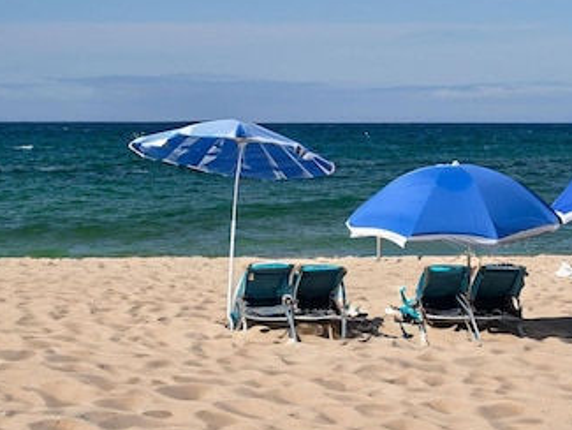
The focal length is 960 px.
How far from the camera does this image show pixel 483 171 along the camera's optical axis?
8419mm

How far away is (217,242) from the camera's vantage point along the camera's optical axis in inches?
782

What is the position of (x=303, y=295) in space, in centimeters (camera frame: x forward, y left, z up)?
(864, -16, -71)

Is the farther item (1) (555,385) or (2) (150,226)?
(2) (150,226)

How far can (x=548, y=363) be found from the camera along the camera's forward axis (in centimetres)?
726

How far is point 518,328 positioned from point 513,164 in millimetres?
41976

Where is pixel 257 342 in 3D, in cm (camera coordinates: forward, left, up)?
(802, 23, -105)

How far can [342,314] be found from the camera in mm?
8331

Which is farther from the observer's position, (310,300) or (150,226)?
(150,226)

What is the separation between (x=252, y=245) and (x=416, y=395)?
1323 centimetres

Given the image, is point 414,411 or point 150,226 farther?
point 150,226

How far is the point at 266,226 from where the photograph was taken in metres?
22.2

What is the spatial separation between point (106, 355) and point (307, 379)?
1651mm

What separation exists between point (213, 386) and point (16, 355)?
1746 millimetres

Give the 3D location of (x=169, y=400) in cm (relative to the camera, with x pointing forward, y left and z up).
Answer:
(604, 71, -114)

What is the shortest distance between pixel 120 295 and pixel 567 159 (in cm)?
4696

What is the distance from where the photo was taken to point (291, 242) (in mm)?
19697

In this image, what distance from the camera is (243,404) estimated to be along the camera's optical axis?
5978mm

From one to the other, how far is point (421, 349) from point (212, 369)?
1.78m

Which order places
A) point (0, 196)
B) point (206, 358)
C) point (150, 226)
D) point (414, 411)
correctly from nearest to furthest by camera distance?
point (414, 411)
point (206, 358)
point (150, 226)
point (0, 196)

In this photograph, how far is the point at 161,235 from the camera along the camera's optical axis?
21.0 meters

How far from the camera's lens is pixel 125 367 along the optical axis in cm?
691

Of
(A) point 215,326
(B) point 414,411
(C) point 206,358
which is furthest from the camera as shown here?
(A) point 215,326
